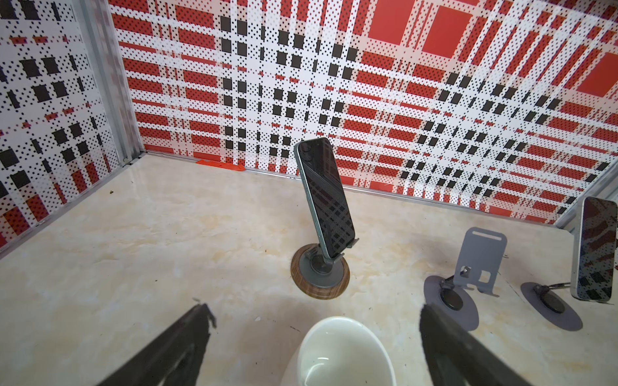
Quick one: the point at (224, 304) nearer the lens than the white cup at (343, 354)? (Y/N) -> N.
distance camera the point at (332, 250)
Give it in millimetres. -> Depth: 286 mm.
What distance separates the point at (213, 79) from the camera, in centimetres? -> 47.8 cm, roughly.
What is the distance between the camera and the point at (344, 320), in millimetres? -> The depth is 203 mm.
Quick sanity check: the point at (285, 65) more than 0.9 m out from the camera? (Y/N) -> N.
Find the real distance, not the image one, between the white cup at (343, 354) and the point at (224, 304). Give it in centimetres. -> Around 15.7 cm.
